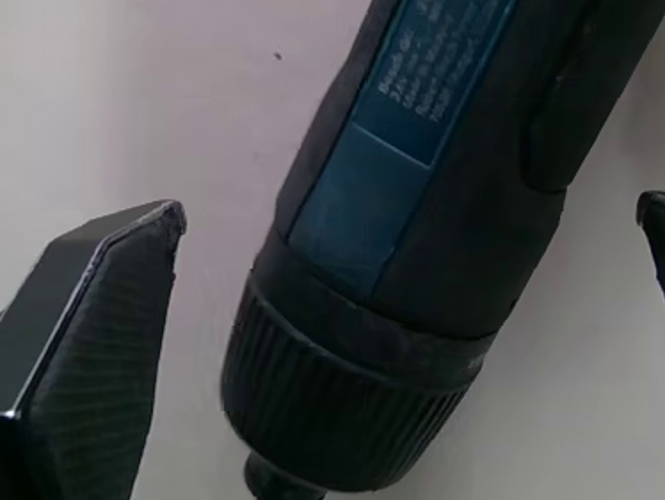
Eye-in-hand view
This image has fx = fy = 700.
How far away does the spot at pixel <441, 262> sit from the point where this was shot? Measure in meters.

About 0.094 m

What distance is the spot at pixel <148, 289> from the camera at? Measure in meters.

About 0.097 m

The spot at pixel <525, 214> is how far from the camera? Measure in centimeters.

About 9.1 cm

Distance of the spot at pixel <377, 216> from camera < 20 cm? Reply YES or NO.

YES

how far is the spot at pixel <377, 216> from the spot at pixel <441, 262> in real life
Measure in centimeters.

About 1.1 cm

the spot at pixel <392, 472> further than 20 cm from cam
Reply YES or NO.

NO

